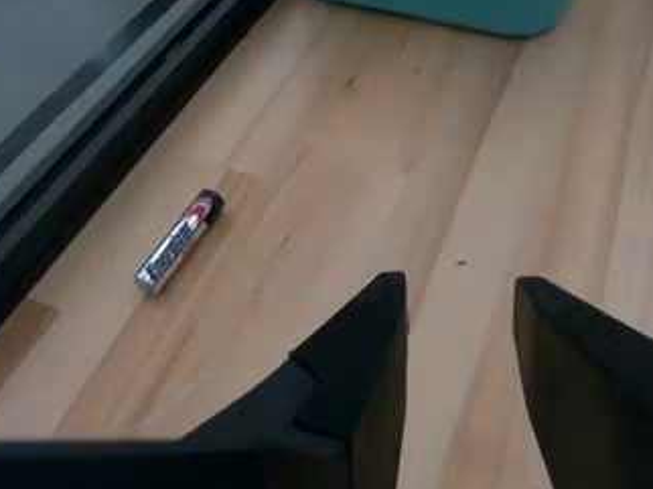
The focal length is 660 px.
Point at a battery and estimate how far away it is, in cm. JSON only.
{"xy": [175, 248], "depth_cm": 23.1}
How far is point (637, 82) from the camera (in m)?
0.288
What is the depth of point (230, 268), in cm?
23.3
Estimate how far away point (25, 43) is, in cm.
171.7
